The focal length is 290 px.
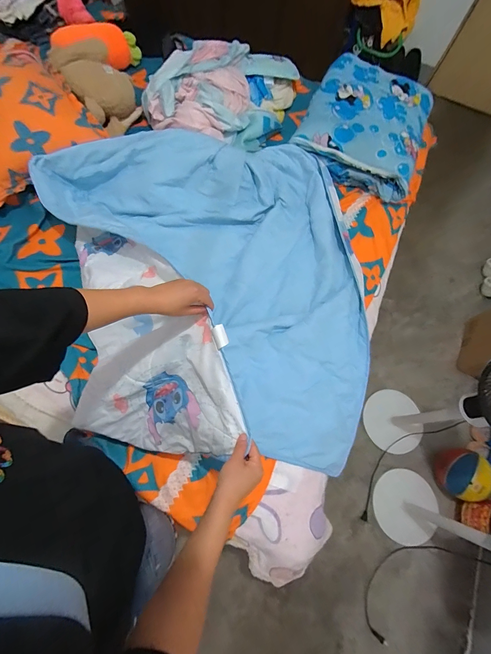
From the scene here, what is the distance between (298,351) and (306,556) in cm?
54.5

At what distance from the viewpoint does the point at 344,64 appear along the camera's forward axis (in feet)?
3.810

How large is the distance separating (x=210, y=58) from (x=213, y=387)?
1.317 metres

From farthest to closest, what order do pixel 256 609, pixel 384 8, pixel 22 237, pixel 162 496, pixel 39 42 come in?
pixel 384 8, pixel 39 42, pixel 256 609, pixel 22 237, pixel 162 496

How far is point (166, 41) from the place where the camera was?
4.636 ft

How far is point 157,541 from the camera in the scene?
0.596m

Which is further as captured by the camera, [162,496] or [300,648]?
[300,648]

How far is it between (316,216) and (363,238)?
0.645 feet

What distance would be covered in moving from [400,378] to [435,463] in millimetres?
421

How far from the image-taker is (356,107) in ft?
3.520

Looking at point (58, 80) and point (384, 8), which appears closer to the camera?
point (58, 80)

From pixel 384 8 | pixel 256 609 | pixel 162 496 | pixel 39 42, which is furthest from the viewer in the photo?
pixel 384 8

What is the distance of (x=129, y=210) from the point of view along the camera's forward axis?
1.015 metres

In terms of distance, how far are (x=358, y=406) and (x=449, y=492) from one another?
0.774 metres

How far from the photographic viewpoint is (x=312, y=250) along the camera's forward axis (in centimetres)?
102.2

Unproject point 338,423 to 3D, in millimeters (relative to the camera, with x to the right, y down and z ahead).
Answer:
(268, 276, 817)

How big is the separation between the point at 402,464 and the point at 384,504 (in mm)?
197

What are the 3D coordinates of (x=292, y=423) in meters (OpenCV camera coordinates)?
(0.134, 0.274, 0.808)

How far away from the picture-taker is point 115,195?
101.3cm

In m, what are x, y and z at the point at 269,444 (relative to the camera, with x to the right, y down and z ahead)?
(0.066, 0.323, 0.787)

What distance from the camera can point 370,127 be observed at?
104.6 centimetres

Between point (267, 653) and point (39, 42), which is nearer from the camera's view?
point (267, 653)

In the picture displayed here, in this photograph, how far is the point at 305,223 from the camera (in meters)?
1.051
